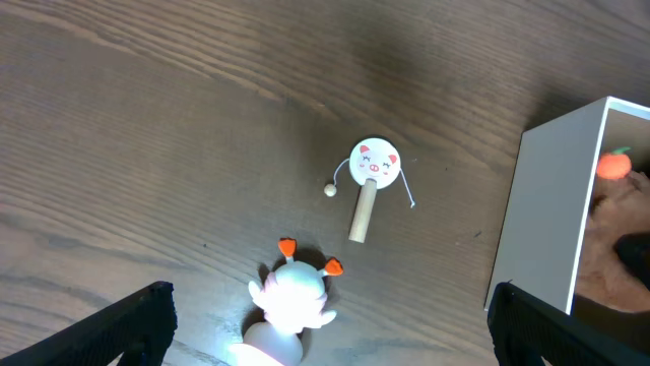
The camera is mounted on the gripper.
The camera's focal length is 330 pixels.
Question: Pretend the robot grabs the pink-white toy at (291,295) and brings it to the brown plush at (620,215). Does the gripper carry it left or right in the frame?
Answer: Right

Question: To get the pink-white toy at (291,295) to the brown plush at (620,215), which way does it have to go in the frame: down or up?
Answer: Up

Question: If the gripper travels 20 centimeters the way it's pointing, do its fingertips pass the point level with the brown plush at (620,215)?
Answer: Yes

